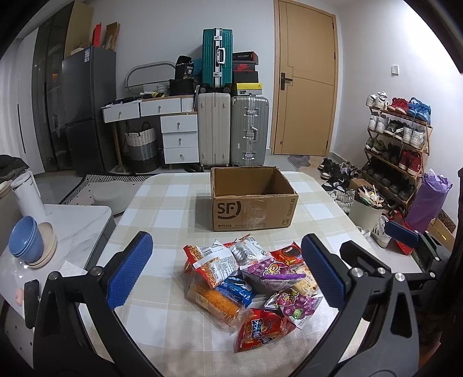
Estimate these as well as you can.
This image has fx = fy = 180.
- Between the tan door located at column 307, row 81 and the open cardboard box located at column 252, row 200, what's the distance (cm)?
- 255.8 cm
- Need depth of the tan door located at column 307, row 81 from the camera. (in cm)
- 211.1 cm
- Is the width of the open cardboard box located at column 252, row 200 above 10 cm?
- yes
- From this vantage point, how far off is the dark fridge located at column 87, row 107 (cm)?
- 141.0 cm
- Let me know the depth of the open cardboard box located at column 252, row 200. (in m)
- 0.364 m
